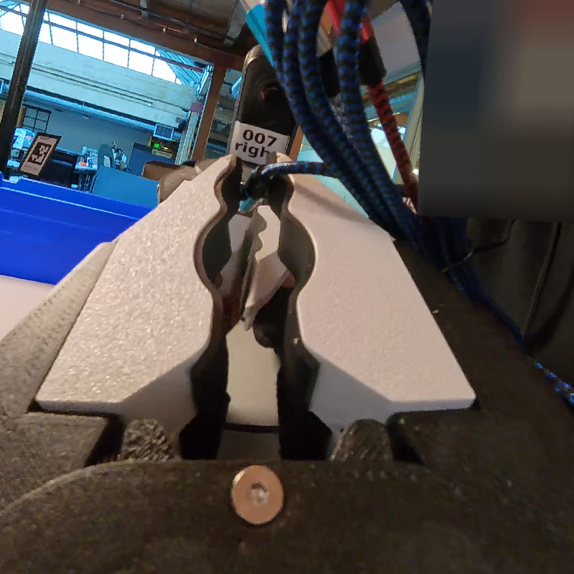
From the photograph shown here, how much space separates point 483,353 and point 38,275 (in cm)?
54.0

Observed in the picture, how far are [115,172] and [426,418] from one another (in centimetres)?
97.6

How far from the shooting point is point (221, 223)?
10.1 centimetres

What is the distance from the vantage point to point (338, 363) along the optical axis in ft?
0.241

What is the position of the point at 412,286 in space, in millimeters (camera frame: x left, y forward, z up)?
(-24, 88, 1)

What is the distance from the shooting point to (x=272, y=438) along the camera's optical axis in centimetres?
33.3

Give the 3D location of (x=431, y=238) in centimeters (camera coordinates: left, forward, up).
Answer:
(-3.6, 11.0, 1.4)

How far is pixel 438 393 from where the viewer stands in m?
0.071

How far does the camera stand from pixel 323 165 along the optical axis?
0.107 m

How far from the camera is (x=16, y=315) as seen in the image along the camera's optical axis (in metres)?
0.400

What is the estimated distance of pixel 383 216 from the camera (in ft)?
0.340

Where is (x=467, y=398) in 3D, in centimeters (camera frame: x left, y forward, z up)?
(-2.7, 7.1, -1.5)

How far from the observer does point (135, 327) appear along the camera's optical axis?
0.077 metres

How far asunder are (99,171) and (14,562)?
0.994 m

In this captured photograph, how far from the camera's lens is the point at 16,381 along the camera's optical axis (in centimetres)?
6.9
